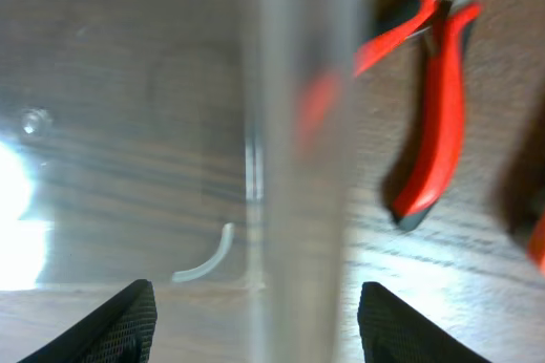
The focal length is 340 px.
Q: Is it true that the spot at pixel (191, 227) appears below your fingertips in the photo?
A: No.
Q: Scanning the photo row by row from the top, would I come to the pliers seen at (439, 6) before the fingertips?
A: Yes.
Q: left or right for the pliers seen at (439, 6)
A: Right, no doubt.
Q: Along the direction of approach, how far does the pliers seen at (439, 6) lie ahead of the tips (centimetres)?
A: 5.4 centimetres.
